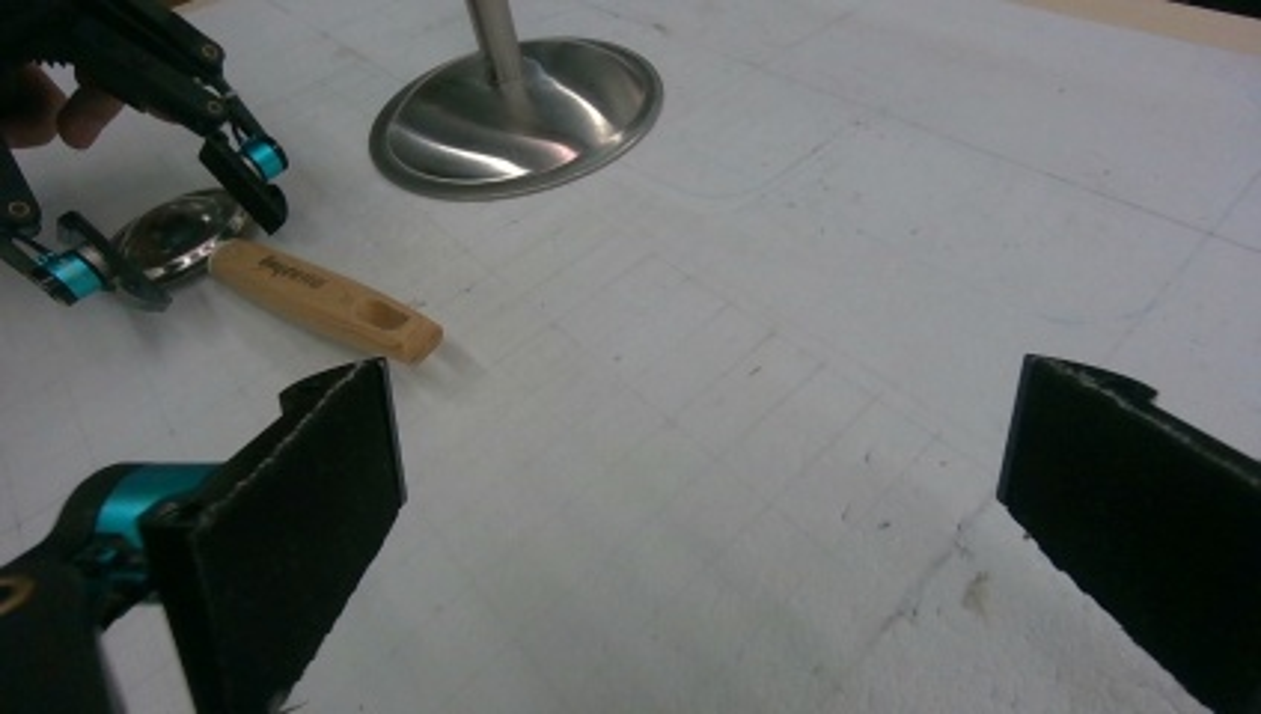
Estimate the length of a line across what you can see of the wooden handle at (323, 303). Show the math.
Real size ≈ 1.9 cm
Edge pixels: (313, 327), (336, 275)
Size in pixels = sqrt((336 - 313)^2 + (327 - 275)^2) = 57 px
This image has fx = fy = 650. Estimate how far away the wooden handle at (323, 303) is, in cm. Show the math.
Depth = focal length * real size / size in pixels = 650 * 1.9 / 57 = 21.7 cm
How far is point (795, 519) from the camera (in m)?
0.170
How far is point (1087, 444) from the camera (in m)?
0.076
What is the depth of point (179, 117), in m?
0.241
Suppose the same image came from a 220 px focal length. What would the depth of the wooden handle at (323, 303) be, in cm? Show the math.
Depth = focal length * real size / size in pixels = 220 * 1.9 / 57 = 7.3 cm
